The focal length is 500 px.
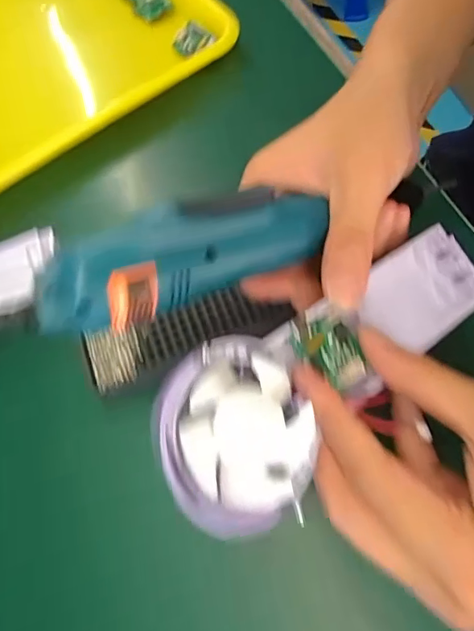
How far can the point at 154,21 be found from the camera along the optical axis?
0.39 m

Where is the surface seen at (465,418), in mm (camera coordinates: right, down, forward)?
(87, 35, 203)

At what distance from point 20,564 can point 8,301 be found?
242mm

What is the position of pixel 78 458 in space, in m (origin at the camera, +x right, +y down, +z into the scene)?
(-0.146, 0.120, 0.507)

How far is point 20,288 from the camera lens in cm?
31.0

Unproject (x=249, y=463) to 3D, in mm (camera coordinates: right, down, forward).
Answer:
(5, 48, 193)

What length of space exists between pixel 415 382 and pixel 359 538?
6.1cm

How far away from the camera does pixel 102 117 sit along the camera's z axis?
0.34 m

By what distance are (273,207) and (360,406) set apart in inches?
3.56

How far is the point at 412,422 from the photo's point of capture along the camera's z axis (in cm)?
21.5

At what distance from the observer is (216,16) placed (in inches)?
14.15

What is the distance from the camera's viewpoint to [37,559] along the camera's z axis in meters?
0.46

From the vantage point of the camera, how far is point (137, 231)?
190 mm

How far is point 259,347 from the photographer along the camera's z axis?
217 mm

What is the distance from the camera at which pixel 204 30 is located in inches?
14.36
